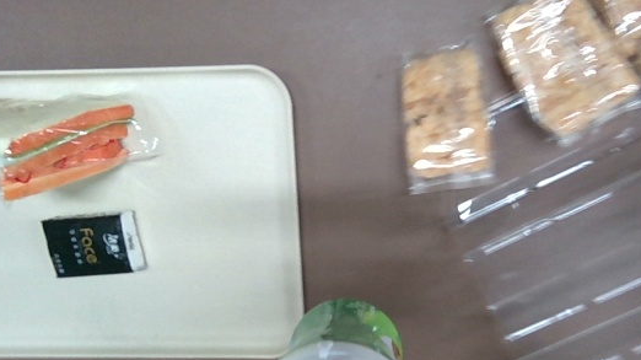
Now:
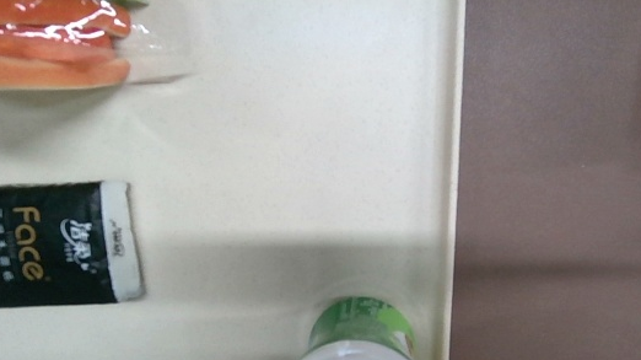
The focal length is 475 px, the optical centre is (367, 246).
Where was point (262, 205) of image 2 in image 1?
[203, 220]
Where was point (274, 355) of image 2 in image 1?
[216, 296]
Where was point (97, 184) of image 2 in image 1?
[118, 215]
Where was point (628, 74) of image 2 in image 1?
[383, 148]
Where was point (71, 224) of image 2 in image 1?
[108, 235]
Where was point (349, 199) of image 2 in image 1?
[247, 215]
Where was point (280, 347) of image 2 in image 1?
[219, 291]
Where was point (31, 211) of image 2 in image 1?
[88, 230]
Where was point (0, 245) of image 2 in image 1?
[75, 247]
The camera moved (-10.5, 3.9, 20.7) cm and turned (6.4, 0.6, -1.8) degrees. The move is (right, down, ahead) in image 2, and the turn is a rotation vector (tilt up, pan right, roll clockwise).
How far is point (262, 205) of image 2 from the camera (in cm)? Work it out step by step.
Same point in image 1: (203, 220)
Lens distortion: small
With the camera's turn undone = (203, 220) rotated by (-6.4, -0.6, 1.8) degrees = (198, 268)
Shift in x = 198 - 262 = -64 px
Pixels from centre = 198 - 367 = -169 px
Depth = (focal length × move right - pixels from centre × move ahead) / shift = (475 × (-10.5) - (-169) × 20.7) / (-64) = (-4987.5 - (-3498.3)) / (-64) = -1489.2 / (-64) = 23.3 cm
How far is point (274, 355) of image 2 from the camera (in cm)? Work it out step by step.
Same point in image 1: (216, 296)
Lens distortion: small
With the camera's turn undone = (216, 296) rotated by (-6.4, -0.6, 1.8) degrees = (205, 346)
Shift in x = 205 - 274 = -69 px
Pixels from centre = 205 - 367 = -162 px
Depth = (focal length × move right - pixels from centre × move ahead) / shift = (475 × (-10.5) - (-162) × 20.7) / (-69) = (-4987.5 - (-3353.4)) / (-69) = -1634.1 / (-69) = 23.7 cm
